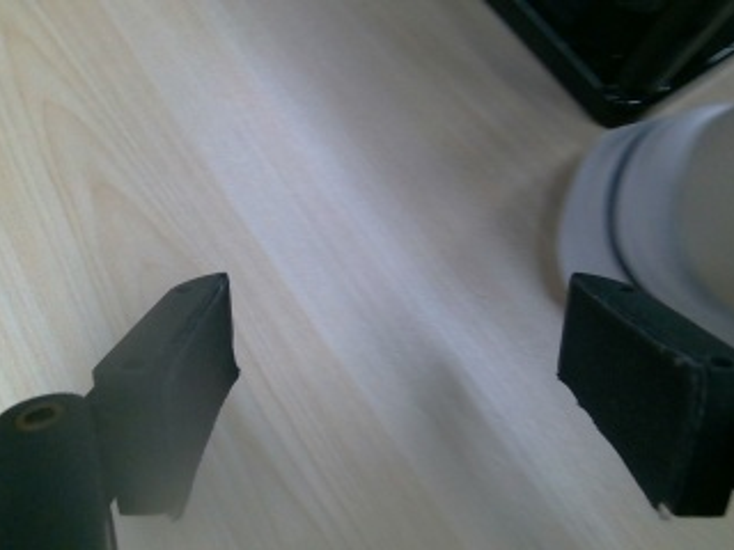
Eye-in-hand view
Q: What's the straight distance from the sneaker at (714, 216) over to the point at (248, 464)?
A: The distance is about 14.2 cm.
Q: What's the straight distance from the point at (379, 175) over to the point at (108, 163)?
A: The distance is about 9.9 cm.
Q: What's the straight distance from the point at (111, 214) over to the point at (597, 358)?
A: The distance is about 16.0 cm.
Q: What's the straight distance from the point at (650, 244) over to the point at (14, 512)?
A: The distance is about 14.3 cm.
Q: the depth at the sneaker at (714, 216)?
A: It's roughly 11.9 cm from the lens.
